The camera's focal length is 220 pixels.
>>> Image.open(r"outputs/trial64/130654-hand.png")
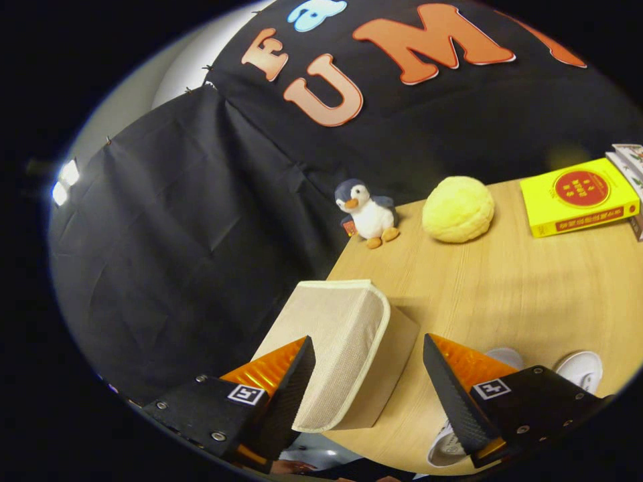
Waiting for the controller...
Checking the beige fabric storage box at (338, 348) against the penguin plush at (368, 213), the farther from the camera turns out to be the penguin plush.
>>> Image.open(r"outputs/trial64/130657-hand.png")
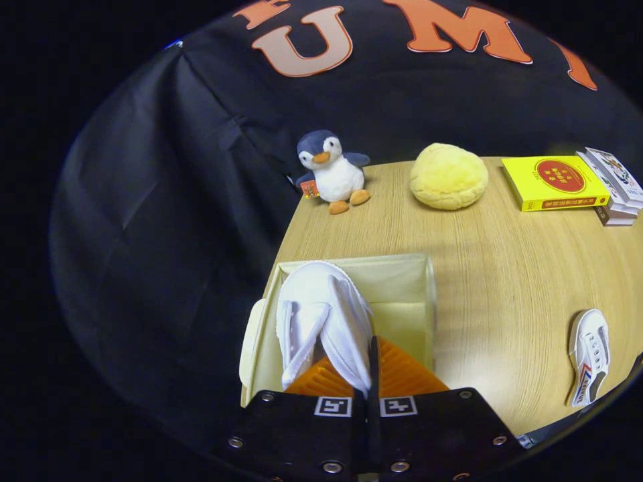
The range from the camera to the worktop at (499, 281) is 27 cm.
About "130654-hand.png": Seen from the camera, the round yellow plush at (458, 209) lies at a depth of 37 cm.
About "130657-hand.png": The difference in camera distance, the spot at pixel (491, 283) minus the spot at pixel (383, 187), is -26 cm.
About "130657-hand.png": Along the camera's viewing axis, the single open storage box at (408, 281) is 24 cm out.
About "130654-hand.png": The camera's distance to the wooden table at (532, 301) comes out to 21 cm.
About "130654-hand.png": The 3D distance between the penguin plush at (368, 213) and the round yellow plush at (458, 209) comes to 28 cm.
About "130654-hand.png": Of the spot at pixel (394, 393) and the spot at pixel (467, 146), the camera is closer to the spot at pixel (394, 393).
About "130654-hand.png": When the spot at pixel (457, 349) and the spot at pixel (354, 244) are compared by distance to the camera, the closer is the spot at pixel (457, 349).
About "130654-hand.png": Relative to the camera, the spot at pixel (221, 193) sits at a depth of 87 cm.
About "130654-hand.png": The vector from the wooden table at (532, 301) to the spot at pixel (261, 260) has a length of 93 cm.
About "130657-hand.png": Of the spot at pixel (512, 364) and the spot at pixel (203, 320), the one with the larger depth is the spot at pixel (203, 320).
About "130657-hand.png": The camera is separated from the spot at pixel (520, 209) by 32 cm.
